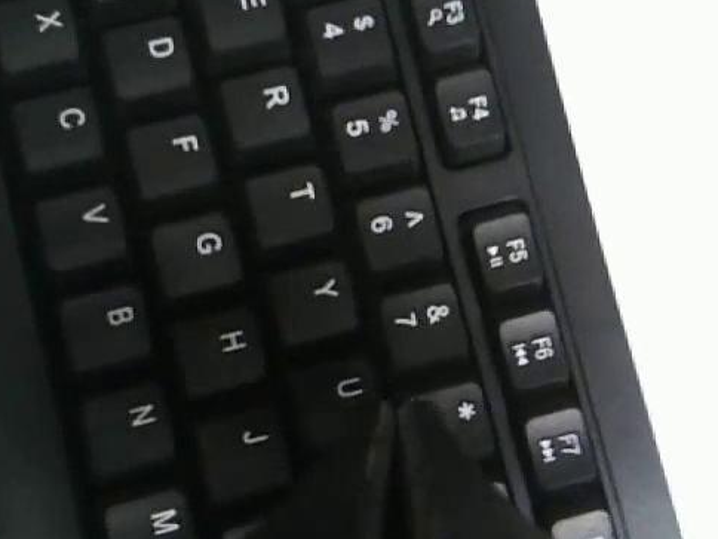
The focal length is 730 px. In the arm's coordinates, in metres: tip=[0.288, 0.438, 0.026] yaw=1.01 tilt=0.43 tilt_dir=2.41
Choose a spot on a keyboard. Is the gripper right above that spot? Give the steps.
Keyboard: pixel (241, 205)
Going straight down, the gripper lands at: (386, 475)
Error right in the picture ≈ -0.028 m
Error up in the picture ≈ 0.050 m
Picture right, in the arm's axes = (cos(yaw), sin(yaw)) = (cos(1.01), sin(1.01)) = (0.532, 0.847)
Picture up, in the arm's axes = (-sin(yaw), cos(yaw)) = (-0.847, 0.532)
Move = error right × picture right + error up × picture up = -0.028 × (0.532, 0.847) + 0.050 × (-0.847, 0.532) = (-0.057, 0.003) m
New position = tip + move = (0.288, 0.438) + (-0.057, 0.003) = (0.231, 0.441) m
Distance to move = √((-0.057)² + 0.003²) = 0.057 m
Lined up (within 0.02 m)? 0.057 ≥ 0.02, so no
